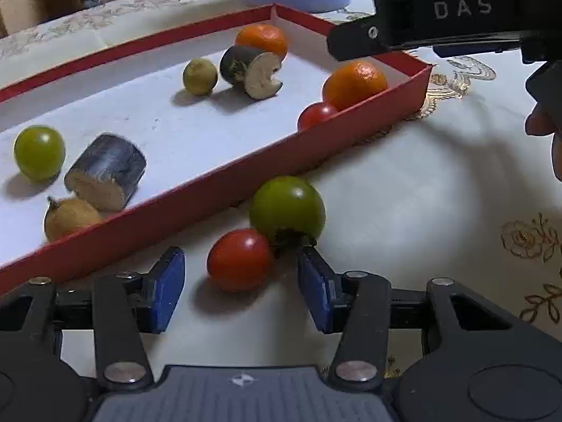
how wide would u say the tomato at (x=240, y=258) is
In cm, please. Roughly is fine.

3

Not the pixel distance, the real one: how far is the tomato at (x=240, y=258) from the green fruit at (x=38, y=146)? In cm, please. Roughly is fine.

15

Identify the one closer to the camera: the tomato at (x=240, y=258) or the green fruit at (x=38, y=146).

tomato

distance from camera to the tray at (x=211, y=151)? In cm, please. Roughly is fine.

24

